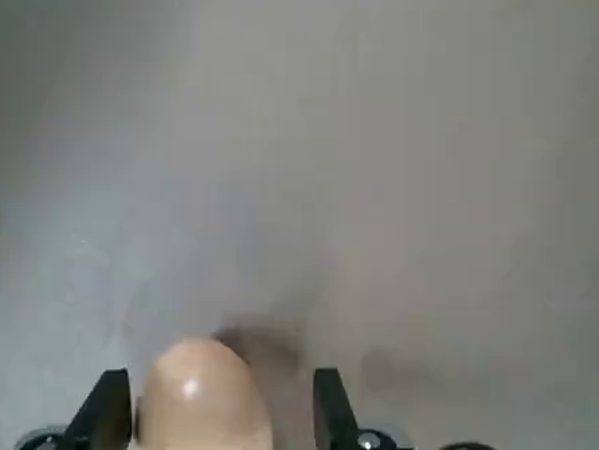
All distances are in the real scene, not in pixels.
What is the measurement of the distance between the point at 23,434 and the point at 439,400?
15.3cm

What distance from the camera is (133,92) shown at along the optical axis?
0.194 metres

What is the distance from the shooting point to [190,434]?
0.142 meters

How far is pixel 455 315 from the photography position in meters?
0.175

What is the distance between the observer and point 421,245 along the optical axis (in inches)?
6.99

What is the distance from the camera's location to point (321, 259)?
0.596 feet

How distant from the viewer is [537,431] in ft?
0.558

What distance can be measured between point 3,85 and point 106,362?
121 mm

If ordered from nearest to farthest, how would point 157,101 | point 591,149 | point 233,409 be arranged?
point 233,409
point 591,149
point 157,101

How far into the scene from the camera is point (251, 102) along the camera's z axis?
0.188m

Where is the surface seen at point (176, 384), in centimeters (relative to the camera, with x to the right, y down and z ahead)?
(-3.4, 4.4, 14.4)

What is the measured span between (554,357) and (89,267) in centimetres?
16.3

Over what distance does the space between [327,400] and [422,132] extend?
97mm

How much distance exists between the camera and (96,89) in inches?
7.73

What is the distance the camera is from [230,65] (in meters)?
0.190

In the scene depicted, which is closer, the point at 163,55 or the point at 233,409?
the point at 233,409

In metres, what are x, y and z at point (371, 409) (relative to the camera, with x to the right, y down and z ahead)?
(0.023, 0.061, 0.177)

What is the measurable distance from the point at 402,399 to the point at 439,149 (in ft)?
0.274

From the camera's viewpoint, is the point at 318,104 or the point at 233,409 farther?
the point at 318,104

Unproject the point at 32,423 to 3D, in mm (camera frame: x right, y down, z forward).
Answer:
(-102, 76, 193)

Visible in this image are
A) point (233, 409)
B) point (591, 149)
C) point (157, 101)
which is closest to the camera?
point (233, 409)

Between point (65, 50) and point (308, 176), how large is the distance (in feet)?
0.367

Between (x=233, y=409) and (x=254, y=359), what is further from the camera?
(x=254, y=359)
